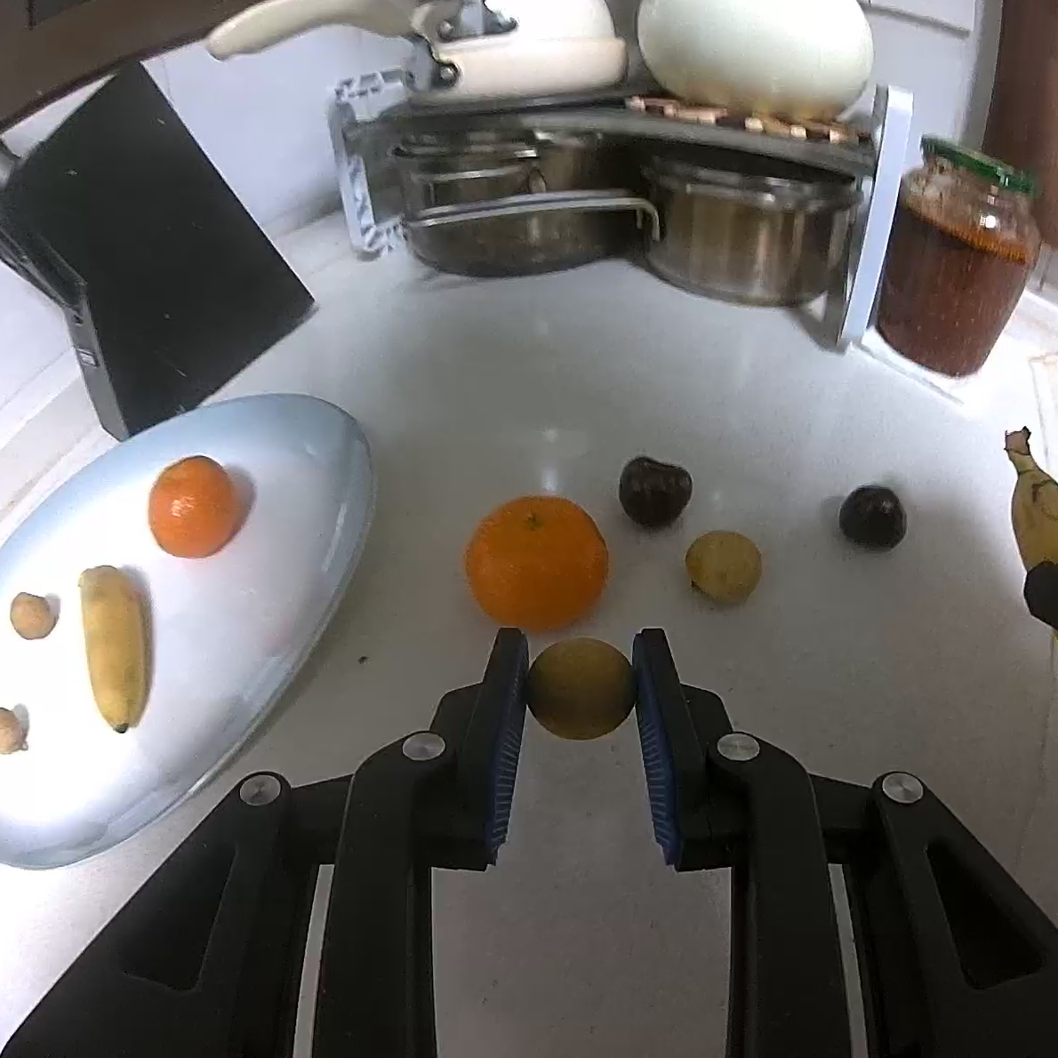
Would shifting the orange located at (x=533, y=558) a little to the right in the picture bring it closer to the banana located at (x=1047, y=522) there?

yes

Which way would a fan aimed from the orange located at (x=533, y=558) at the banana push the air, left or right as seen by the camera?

right

